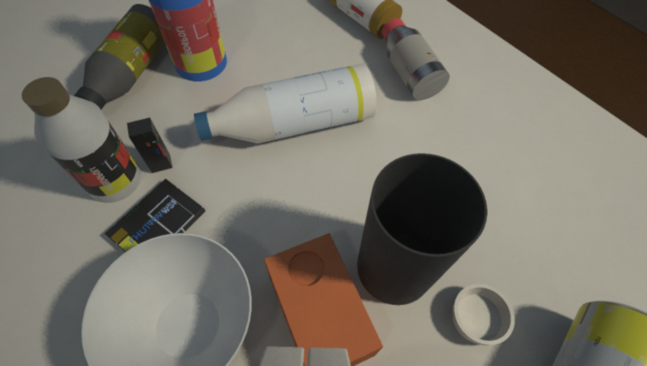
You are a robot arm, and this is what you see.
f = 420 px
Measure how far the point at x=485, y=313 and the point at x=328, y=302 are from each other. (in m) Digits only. 0.15
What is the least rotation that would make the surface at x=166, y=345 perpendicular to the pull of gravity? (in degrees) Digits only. 0
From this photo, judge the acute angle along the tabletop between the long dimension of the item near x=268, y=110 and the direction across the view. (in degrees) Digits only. 16
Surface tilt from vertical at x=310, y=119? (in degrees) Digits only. 17
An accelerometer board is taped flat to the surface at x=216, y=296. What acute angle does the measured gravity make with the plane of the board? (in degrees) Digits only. 40
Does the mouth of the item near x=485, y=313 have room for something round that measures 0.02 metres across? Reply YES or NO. YES
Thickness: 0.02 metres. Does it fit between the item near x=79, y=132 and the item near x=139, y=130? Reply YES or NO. NO
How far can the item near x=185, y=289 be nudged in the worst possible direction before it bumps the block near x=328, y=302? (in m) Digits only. 0.02
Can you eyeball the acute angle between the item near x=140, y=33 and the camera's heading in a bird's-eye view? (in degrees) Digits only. 16
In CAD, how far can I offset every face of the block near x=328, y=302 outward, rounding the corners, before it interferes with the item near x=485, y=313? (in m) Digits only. 0.08
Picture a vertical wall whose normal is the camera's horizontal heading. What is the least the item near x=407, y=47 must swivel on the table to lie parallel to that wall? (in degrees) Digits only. 69
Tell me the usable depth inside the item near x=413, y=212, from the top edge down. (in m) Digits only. 0.14
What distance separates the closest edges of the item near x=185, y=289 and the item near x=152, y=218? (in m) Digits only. 0.03
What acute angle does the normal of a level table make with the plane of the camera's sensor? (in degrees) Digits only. 60
